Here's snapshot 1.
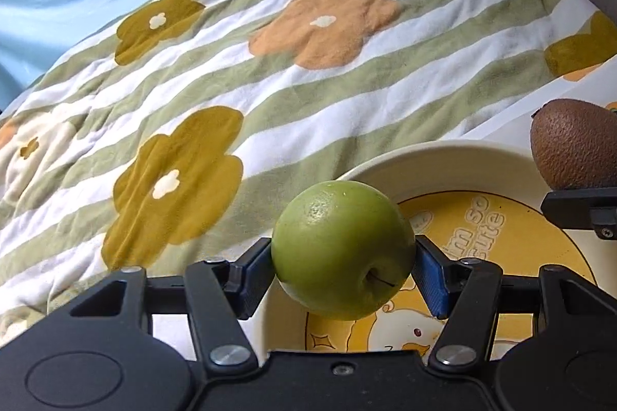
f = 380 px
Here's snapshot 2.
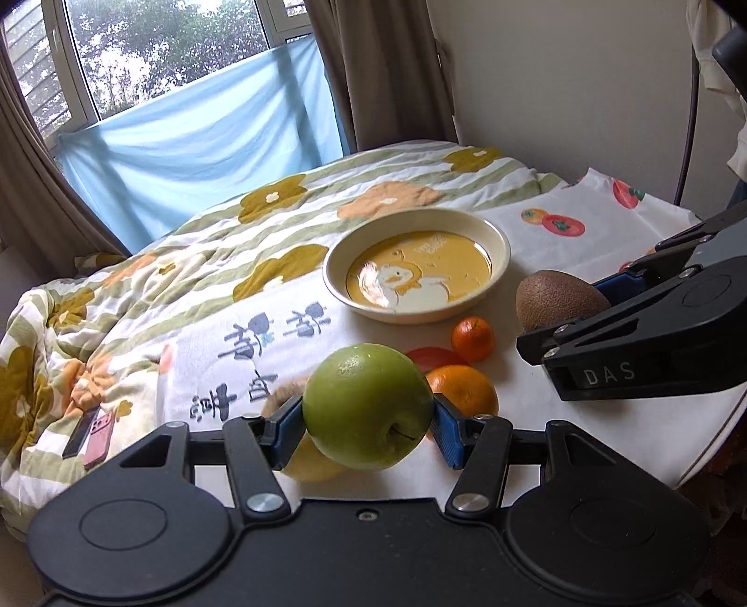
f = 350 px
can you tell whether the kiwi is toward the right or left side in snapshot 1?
right
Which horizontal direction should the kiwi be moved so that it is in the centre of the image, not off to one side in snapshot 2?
left
